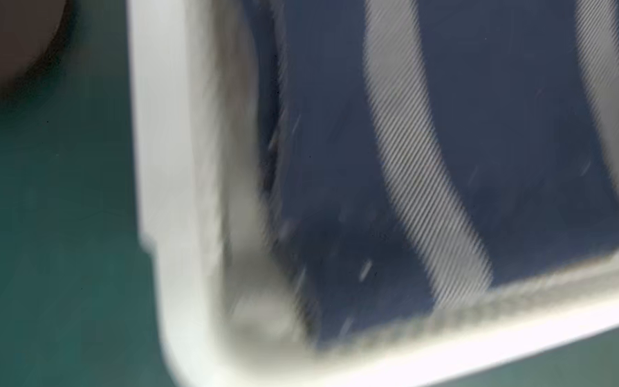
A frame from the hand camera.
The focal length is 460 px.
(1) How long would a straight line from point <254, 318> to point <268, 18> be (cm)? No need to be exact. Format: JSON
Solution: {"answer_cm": 11}
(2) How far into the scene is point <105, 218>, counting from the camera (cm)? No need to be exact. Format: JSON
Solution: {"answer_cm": 26}
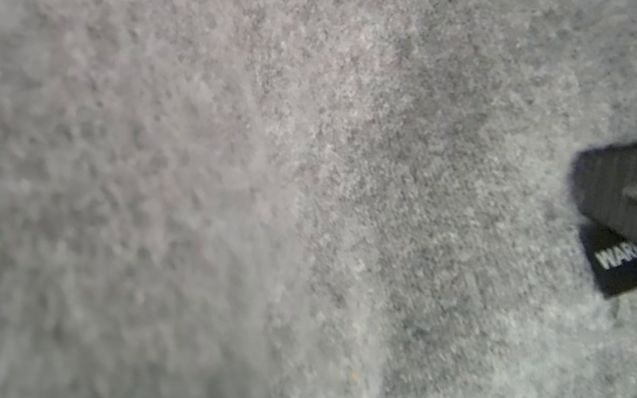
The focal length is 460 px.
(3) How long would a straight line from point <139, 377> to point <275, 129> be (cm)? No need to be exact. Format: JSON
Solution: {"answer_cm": 8}
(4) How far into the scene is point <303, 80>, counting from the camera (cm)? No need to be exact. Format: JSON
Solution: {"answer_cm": 15}
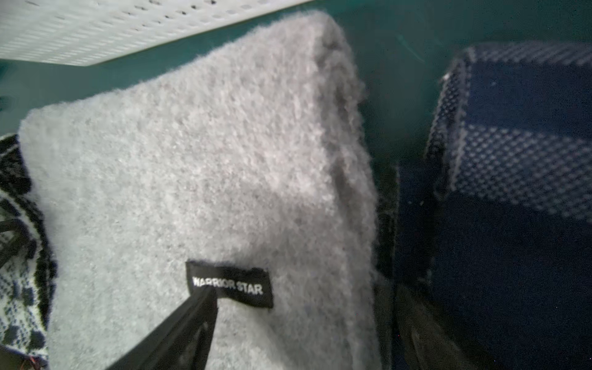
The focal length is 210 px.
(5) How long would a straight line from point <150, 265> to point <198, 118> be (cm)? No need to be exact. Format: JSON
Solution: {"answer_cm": 9}
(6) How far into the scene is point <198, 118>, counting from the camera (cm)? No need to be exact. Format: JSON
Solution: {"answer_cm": 10}
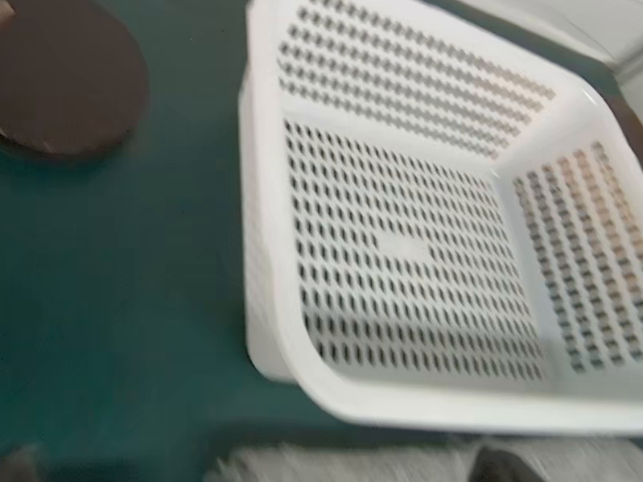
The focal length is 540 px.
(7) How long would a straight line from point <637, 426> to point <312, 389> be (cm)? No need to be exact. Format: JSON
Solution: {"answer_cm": 20}
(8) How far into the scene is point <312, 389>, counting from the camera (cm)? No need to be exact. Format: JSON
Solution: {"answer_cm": 22}
